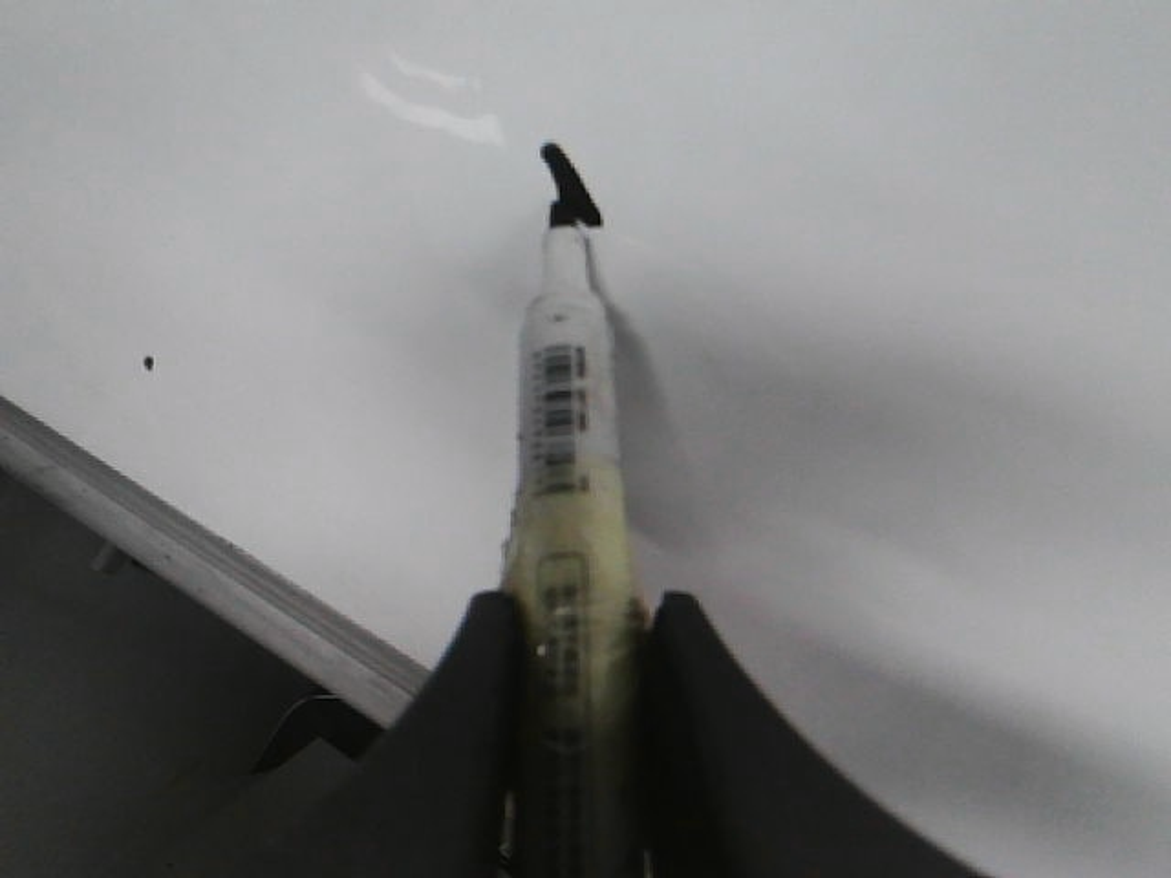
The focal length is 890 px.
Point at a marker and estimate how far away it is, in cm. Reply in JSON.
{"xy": [568, 556], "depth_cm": 10.6}
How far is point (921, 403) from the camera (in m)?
0.139
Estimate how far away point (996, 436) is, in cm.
13.6
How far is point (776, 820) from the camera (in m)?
0.069
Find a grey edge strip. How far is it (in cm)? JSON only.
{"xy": [269, 608], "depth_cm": 21.9}
